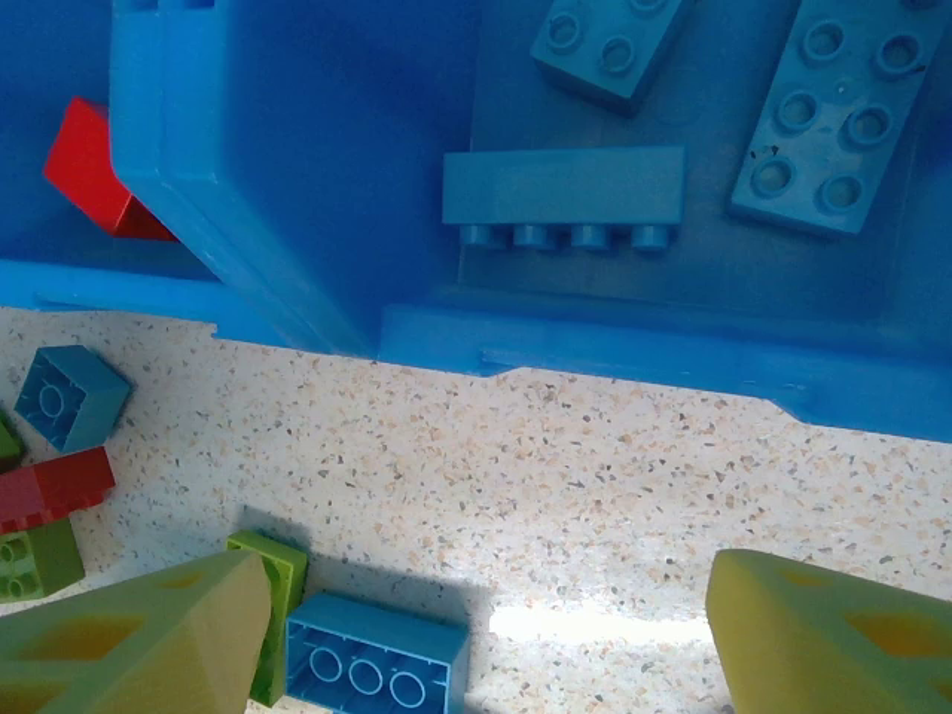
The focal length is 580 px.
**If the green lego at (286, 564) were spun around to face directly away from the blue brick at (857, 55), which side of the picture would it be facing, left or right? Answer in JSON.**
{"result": "left"}

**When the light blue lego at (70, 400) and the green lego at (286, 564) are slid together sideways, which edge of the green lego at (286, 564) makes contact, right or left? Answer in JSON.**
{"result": "left"}

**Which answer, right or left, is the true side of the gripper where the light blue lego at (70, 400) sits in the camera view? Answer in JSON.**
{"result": "left"}

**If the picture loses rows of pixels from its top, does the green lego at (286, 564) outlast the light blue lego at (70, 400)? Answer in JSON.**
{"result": "yes"}

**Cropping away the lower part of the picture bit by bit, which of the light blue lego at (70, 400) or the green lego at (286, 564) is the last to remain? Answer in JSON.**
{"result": "the light blue lego"}

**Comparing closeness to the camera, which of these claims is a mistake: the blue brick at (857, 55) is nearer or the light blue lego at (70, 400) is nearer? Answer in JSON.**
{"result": "the light blue lego is nearer"}

